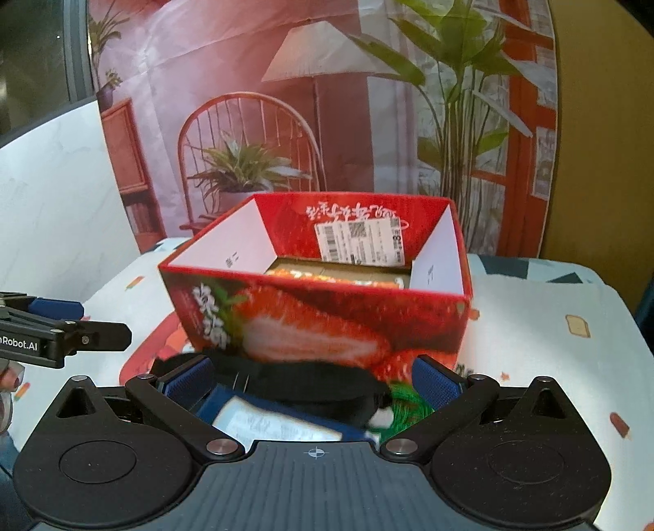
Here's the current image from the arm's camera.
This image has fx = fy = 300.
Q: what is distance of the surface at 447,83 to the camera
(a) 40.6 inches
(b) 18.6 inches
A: (b)
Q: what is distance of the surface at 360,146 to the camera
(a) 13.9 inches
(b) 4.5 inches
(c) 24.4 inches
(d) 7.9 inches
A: (c)
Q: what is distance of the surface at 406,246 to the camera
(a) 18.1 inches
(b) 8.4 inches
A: (a)
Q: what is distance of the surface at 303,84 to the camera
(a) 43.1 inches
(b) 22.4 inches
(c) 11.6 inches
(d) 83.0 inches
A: (b)
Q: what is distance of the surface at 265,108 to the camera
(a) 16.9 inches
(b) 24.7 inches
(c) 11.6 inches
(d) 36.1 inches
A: (b)
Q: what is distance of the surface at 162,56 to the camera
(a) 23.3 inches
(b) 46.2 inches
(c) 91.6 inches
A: (a)
